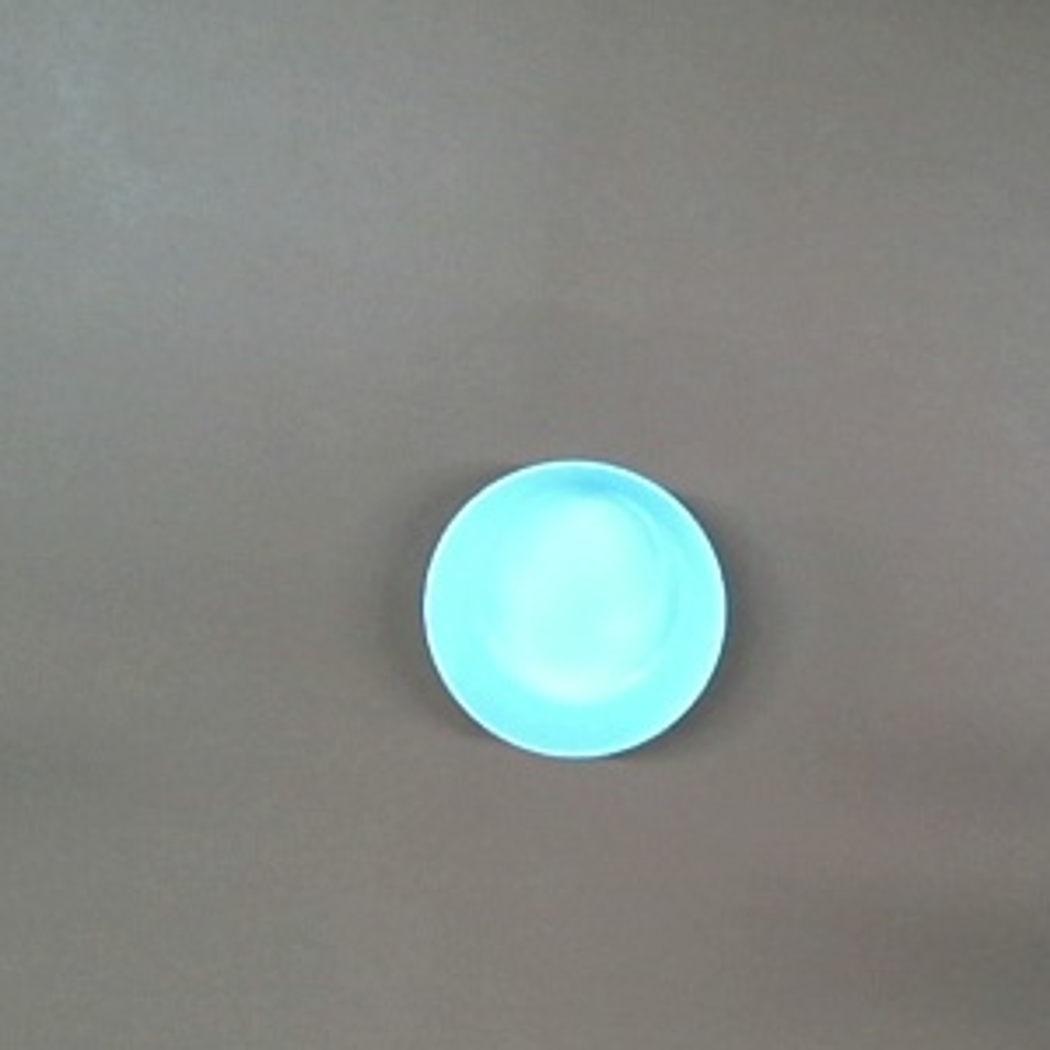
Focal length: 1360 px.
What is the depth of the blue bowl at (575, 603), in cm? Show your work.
True span ≈ 12.2 cm
Edges: (425, 610), (726, 610)
Span in pixels = 726 − 425 = 301 px
Depth = focal length × true span ÷ span in pixels = 1360 × 12.2 ÷ 301 = 55.1 cm
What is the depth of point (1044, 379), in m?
0.573
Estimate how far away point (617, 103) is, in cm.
54.3
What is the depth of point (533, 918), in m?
0.604
